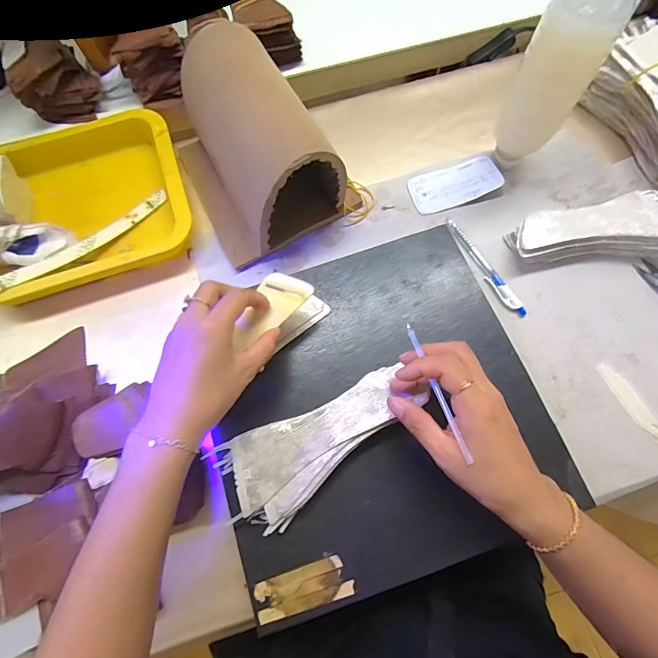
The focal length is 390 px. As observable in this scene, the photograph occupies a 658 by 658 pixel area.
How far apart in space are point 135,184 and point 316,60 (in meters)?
0.32

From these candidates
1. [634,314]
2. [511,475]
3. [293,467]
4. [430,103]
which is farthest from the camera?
[430,103]

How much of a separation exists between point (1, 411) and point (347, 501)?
320 mm

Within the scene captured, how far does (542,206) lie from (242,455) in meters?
0.42

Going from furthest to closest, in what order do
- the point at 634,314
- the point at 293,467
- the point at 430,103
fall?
the point at 430,103
the point at 634,314
the point at 293,467

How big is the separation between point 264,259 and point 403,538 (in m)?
0.31

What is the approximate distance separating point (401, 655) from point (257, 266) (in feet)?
1.29

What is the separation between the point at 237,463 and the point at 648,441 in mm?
388

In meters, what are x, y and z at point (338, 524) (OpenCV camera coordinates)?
(0.008, 0.172, 0.344)

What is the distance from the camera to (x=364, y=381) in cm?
34.9

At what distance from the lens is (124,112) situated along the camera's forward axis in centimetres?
47.1

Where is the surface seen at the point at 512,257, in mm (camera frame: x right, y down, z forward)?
(207, -80, 443)

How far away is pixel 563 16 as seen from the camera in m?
0.31

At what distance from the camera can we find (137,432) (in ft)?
0.92

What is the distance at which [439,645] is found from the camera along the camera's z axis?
34.1 centimetres

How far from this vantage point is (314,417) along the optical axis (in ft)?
1.11

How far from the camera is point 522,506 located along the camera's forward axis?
0.890 feet

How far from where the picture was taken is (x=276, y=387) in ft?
1.28

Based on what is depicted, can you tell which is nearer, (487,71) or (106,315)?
(106,315)

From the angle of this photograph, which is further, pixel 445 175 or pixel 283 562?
pixel 445 175

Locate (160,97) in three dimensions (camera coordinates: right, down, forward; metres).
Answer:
(-0.200, -0.276, 0.466)

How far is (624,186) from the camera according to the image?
46.2cm

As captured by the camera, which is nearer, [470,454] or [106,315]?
[470,454]
